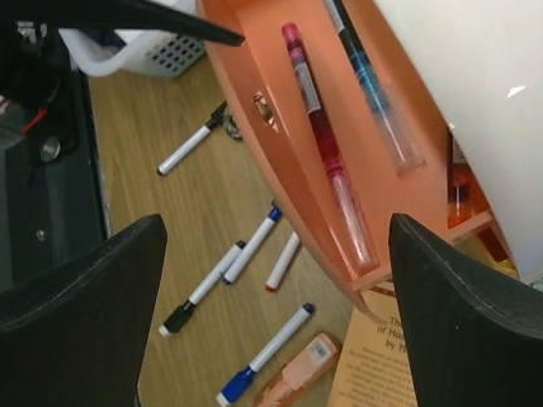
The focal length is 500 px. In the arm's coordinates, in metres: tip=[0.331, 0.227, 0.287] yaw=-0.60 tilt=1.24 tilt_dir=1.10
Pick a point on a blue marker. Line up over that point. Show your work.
Blue marker: at (239, 383)
Where the gripper would land: (323, 252)
Gap right in the picture ≈ -0.144 m
Gap up in the picture ≈ -0.064 m
Picture right, in the arm's axes = (cos(yaw), sin(yaw)) = (cos(-0.60), sin(-0.60)) = (0.825, -0.565)
Picture up, in the arm's axes = (-sin(yaw), cos(yaw)) = (0.565, 0.825)
Move = gap right · picture right + gap up · picture up = -0.144 · (0.825, -0.565) + (-0.064) · (0.565, 0.825) = (-0.155, 0.029) m
Goal = tip + move = (0.331, 0.227) + (-0.155, 0.029) = (0.176, 0.256) m
Distance to move = √((-0.155)² + 0.029²) = 0.158 m
Already lined up (within 0.02 m)? 0.158 ≥ 0.02, so no
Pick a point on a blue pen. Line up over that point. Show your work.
Blue pen: at (386, 114)
Where the gripper would land: (323, 252)
Gap right in the picture ≈ 0.022 m
Gap up in the picture ≈ 0.071 m
Picture right, in the arm's axes = (cos(yaw), sin(yaw)) = (cos(-0.60), sin(-0.60)) = (0.825, -0.565)
Picture up, in the arm's axes = (-sin(yaw), cos(yaw)) = (0.565, 0.825)
Move = gap right · picture right + gap up · picture up = 0.022 · (0.825, -0.565) + 0.071 · (0.565, 0.825) = (0.058, 0.046) m
Goal = tip + move = (0.331, 0.227) + (0.058, 0.046) = (0.389, 0.273) m
Distance to move = √(0.058² + 0.046²) = 0.074 m
Already lined up (within 0.02 m)? 0.074 ≥ 0.02, so no
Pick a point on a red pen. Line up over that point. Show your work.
Red pen: at (363, 260)
Where the gripper would land: (323, 252)
Gap right in the picture ≈ 0.007 m
Gap up in the picture ≈ 0.001 m
Picture right, in the arm's axes = (cos(yaw), sin(yaw)) = (cos(-0.60), sin(-0.60)) = (0.825, -0.565)
Picture up, in the arm's axes = (-sin(yaw), cos(yaw)) = (0.565, 0.825)
Move = gap right · picture right + gap up · picture up = 0.007 · (0.825, -0.565) + 0.001 · (0.565, 0.825) = (0.006, -0.003) m
Goal = tip + move = (0.331, 0.227) + (0.006, -0.003) = (0.337, 0.224) m
Distance to move = √(0.006² + (-0.003)²) = 0.007 m
Already lined up (within 0.02 m)? 0.007 < 0.02, so yes
